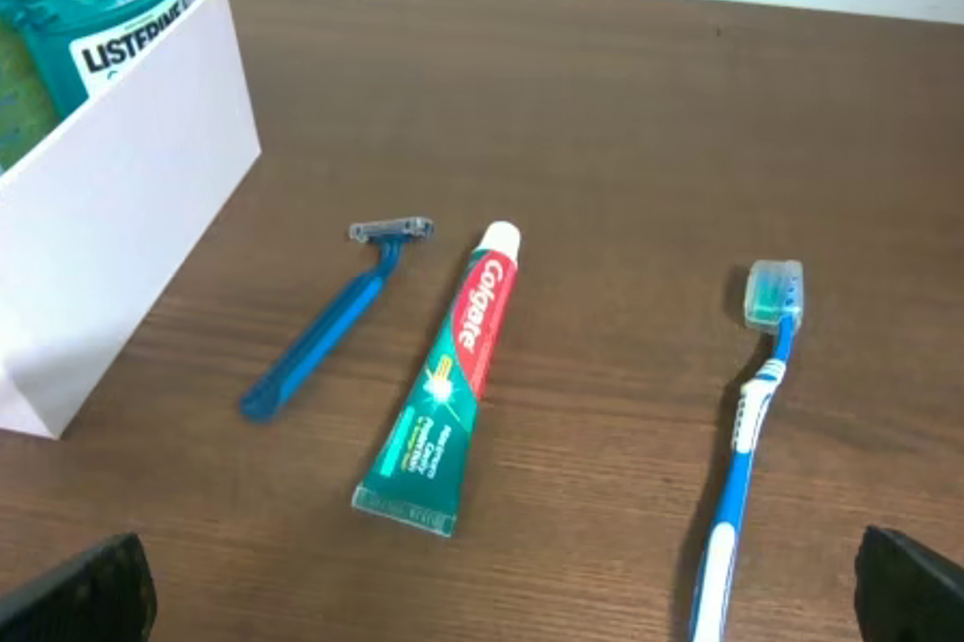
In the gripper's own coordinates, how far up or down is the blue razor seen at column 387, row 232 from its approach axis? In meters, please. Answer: down 0.031 m
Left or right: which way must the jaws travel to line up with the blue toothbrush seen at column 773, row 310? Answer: right
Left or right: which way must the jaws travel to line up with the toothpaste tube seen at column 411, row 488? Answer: left
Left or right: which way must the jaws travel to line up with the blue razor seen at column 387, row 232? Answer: left
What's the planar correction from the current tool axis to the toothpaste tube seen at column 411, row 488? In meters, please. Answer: left 0.027 m and down 0.080 m
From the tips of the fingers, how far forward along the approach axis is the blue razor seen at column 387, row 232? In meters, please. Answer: 0.249 m
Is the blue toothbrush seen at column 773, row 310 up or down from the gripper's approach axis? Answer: down
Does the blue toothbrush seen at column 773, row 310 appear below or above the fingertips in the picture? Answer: above
